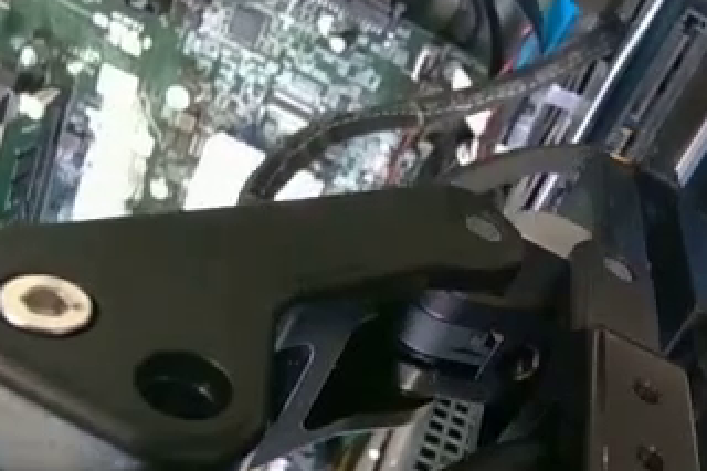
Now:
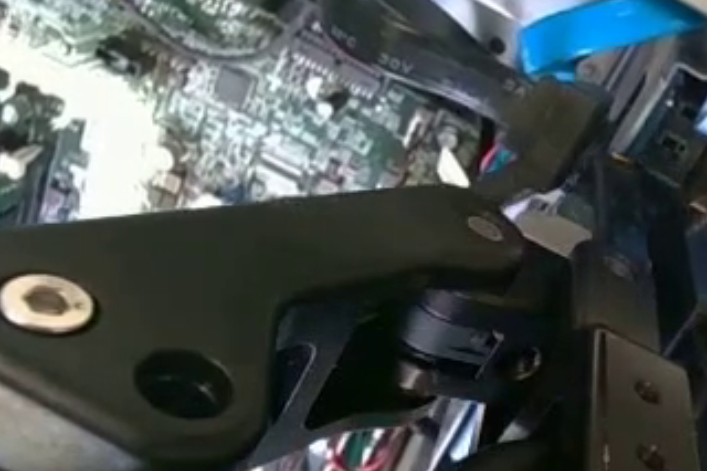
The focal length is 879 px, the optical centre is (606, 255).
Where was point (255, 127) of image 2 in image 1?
[267, 65]
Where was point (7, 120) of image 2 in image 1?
[26, 63]
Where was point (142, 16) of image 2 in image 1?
out of view
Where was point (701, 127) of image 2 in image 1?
out of view
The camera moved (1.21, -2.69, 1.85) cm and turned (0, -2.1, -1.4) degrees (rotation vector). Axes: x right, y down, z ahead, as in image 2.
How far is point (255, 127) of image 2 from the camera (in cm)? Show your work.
Match in image 1: (267, 65)
Lens distortion: small
Corrected for the turn = (267, 65) rotated by (0, 2.1, 1.4) degrees = (308, 60)
Shift in y = 60 - 127 = -67 px
Pixels from centre = 60 - 255 = -195 px
Depth = (focal length * move down - pixels from centre * move ahead) / shift = (879 * (-2.69) - (-195) * 1.85) / (-67) = (-2364.51 - (-360.75)) / (-67) = -2003.76 / (-67) = 29.9 cm
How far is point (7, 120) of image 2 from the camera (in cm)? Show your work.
Match in image 1: (26, 63)
Lens distortion: too large to triangulate
Estimated depth: about 30.0 cm
